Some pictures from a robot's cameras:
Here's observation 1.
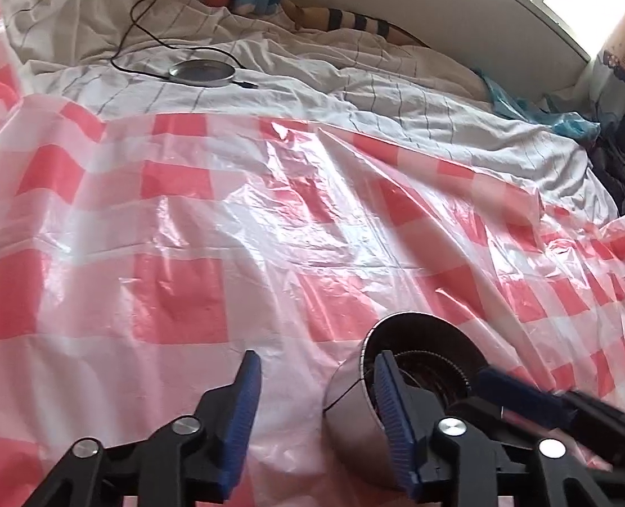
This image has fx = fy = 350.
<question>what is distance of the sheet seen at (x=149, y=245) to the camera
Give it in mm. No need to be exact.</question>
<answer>202 millimetres.</answer>
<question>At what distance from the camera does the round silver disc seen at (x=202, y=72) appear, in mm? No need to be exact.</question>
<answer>451 millimetres.</answer>
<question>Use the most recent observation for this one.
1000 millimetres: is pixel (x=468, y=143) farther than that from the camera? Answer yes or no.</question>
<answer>No.</answer>
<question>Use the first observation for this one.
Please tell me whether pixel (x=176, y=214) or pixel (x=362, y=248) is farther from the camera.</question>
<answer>Pixel (x=362, y=248).</answer>
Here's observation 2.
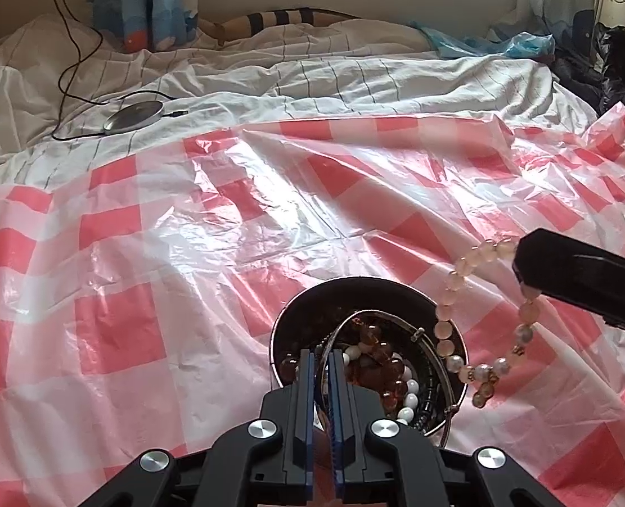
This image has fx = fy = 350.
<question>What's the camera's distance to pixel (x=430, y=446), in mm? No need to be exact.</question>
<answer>68 millimetres.</answer>
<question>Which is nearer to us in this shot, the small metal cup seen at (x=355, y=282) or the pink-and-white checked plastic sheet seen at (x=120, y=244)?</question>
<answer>The small metal cup.</answer>
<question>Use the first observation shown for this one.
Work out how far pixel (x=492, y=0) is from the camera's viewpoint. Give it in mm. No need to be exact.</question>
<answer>776 millimetres.</answer>
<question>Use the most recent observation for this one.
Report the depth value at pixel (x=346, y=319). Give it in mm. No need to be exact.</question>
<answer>189 millimetres.</answer>
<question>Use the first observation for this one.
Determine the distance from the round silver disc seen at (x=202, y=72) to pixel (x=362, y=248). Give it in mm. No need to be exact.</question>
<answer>373 millimetres.</answer>
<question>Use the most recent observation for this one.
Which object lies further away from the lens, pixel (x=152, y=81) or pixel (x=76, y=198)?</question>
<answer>Pixel (x=152, y=81).</answer>
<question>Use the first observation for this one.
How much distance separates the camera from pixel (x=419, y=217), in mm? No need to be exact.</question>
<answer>322 millimetres.</answer>
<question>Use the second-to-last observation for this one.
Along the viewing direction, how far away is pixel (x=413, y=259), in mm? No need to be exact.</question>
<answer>308 millimetres.</answer>
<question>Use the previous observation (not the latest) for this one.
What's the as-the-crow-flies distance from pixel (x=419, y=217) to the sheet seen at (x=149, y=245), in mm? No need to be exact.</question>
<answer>239 millimetres.</answer>
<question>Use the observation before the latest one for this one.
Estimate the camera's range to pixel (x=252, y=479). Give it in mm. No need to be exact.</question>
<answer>145 millimetres.</answer>
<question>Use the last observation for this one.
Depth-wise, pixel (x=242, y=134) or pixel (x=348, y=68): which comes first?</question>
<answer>Pixel (x=242, y=134).</answer>
